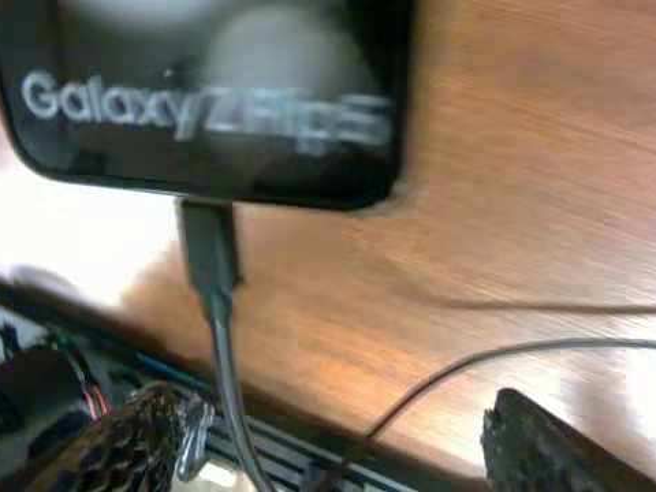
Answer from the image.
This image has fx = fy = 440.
Where in the image can you see a phone? It may not be in the frame, in which case answer absent.
x=200, y=94
How much more distant from the viewpoint is the surface at x=11, y=409 than the surface at x=611, y=59? Round it. Tell me briefly.
Around 10 centimetres, I think.
From the camera's point of view, is the surface at x=135, y=157 more than 4.3 centimetres away?
Yes
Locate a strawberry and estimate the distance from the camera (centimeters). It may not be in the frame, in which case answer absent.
absent
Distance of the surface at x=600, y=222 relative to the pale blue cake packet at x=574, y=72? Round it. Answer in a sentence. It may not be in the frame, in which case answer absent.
absent
